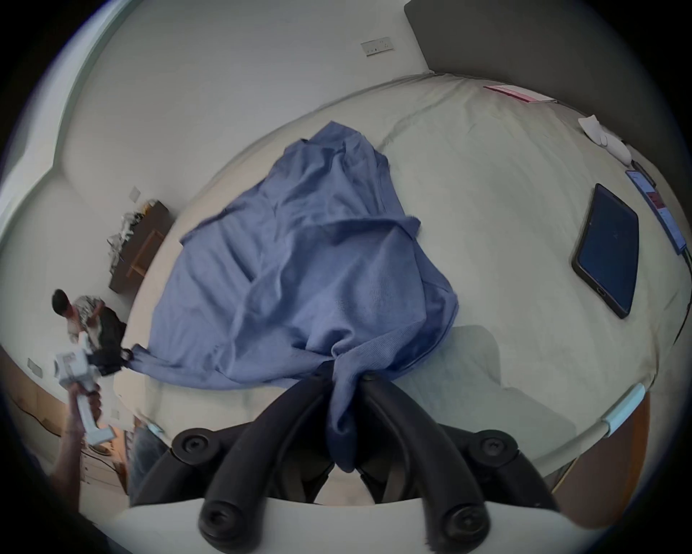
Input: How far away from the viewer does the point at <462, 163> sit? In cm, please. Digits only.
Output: 20.3
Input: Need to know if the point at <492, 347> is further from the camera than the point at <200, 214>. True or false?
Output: false
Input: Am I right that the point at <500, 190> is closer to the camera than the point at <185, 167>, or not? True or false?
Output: true
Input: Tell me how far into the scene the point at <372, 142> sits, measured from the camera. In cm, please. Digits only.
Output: 32.4
